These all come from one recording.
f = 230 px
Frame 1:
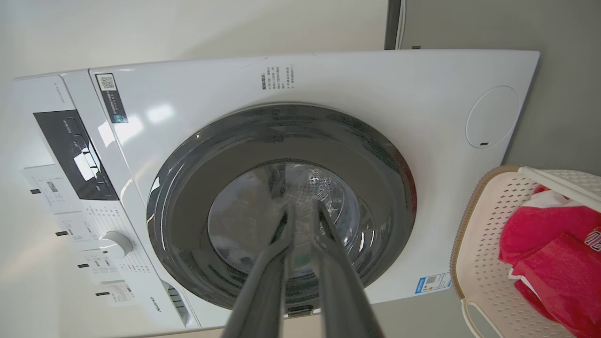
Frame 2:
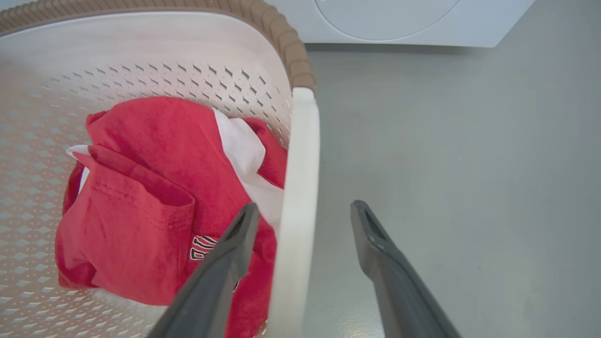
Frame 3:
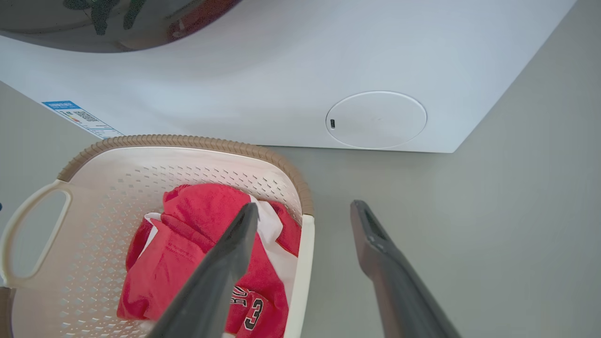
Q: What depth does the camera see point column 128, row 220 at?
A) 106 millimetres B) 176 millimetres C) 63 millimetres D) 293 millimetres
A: D) 293 millimetres
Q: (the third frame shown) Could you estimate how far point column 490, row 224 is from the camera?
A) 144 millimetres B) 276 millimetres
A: B) 276 millimetres
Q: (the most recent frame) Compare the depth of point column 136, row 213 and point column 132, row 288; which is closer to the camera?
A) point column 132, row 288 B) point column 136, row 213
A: A) point column 132, row 288
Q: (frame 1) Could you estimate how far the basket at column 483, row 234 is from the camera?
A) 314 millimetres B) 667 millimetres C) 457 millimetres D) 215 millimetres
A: C) 457 millimetres
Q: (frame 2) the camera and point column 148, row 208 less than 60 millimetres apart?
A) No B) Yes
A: A) No
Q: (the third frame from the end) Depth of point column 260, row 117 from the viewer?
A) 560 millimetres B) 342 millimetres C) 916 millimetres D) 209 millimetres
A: B) 342 millimetres
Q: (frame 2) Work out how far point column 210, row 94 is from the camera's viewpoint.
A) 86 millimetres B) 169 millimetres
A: B) 169 millimetres
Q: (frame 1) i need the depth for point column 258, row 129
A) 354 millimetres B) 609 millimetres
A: A) 354 millimetres
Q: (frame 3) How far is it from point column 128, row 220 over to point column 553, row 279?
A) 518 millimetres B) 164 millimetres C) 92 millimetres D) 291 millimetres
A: A) 518 millimetres
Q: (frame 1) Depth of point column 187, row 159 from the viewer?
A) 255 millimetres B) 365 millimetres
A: B) 365 millimetres
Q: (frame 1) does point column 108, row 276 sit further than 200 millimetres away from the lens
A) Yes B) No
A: A) Yes
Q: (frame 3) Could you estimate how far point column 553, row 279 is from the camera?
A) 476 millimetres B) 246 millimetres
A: B) 246 millimetres
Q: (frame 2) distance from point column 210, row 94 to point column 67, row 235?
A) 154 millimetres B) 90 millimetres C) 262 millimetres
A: A) 154 millimetres
